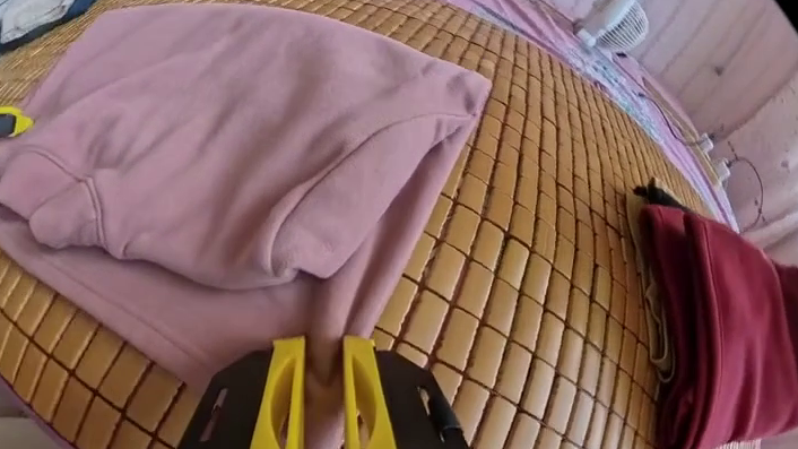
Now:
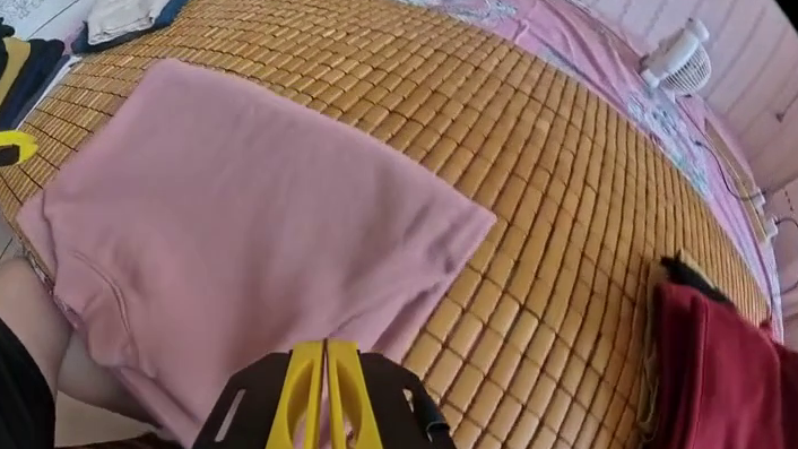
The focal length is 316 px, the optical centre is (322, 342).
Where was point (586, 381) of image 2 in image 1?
[593, 319]
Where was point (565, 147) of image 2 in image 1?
[515, 84]
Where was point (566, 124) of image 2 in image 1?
[512, 66]
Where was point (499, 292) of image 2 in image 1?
[477, 219]
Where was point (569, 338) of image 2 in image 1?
[565, 269]
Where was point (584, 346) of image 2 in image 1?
[583, 278]
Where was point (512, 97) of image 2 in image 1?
[451, 42]
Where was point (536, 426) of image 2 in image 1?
[552, 378]
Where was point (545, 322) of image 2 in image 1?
[536, 252]
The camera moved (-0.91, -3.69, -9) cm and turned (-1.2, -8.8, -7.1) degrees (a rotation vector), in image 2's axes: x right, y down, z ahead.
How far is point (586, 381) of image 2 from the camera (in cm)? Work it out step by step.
Same point in image 1: (593, 319)
Lens distortion: too large to triangulate
Estimated depth ≈ 28.0 cm
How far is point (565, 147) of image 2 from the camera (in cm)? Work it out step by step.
Same point in image 1: (515, 84)
Lens distortion: too large to triangulate
Estimated depth ≈ 35.0 cm
